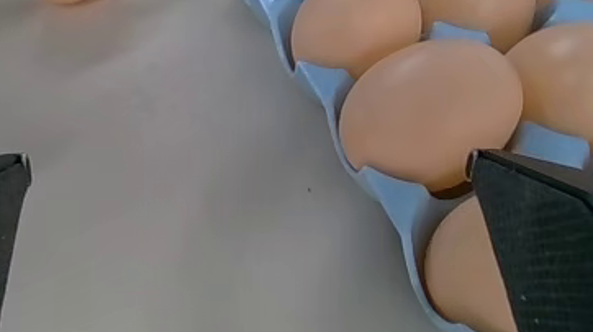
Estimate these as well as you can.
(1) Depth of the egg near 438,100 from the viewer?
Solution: about 0.172m
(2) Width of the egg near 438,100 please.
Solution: about 0.044m
